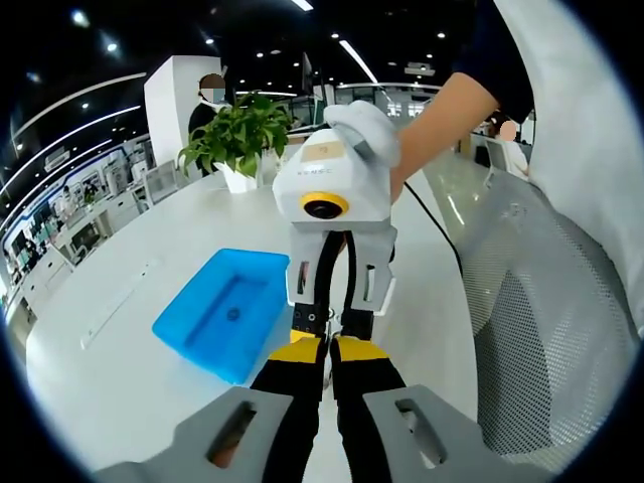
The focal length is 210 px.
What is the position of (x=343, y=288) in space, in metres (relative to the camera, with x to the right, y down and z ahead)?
(0.023, 0.061, 0.279)

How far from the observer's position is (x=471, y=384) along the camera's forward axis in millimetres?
137

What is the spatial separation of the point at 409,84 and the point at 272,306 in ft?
21.524

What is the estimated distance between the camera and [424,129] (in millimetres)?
188

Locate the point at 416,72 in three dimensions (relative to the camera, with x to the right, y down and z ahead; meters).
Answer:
(2.406, -4.547, 3.938)

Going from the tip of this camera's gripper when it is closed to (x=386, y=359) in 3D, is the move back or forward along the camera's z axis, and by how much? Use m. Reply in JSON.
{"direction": "back", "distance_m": 0.039}

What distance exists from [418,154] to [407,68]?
242.25 inches

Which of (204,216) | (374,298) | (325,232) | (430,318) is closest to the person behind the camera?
(374,298)

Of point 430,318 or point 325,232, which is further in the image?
point 430,318

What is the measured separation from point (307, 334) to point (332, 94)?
661.5 centimetres

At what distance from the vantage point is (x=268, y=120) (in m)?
0.557

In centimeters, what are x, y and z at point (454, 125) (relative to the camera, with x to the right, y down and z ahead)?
(14.2, -13.0, 17.8)

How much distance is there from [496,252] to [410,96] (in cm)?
635.6

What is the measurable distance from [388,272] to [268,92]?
6.246 m

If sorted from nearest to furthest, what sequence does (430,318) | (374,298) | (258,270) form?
1. (374,298)
2. (430,318)
3. (258,270)

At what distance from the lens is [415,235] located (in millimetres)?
366

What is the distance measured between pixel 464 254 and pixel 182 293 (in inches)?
16.79

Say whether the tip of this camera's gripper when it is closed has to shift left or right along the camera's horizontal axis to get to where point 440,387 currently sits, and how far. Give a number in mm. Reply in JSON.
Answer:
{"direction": "right", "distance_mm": 105}

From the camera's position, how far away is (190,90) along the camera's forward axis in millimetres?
2007

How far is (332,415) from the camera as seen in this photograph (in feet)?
0.467

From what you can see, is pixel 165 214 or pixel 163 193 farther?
pixel 163 193

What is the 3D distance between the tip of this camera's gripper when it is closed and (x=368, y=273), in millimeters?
57

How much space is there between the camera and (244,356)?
0.174m

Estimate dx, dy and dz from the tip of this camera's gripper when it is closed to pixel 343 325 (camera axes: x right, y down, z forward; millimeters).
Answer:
(9, 0, 27)

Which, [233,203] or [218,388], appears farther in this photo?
[233,203]

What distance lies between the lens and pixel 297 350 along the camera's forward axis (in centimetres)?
9.1

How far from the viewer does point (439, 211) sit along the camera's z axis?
0.435 meters
